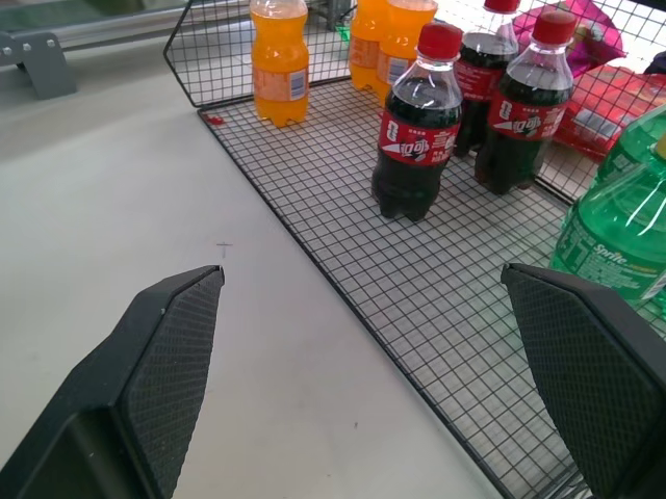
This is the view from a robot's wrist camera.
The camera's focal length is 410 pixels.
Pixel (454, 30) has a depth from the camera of 27.5 cm.
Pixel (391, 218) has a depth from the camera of 37.5 cm.
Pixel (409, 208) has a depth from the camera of 36.0 cm.
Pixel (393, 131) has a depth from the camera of 31.2 cm.
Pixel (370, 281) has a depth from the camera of 32.1 cm.
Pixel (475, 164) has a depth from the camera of 41.6 cm.
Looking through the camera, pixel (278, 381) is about 26.0 cm away.
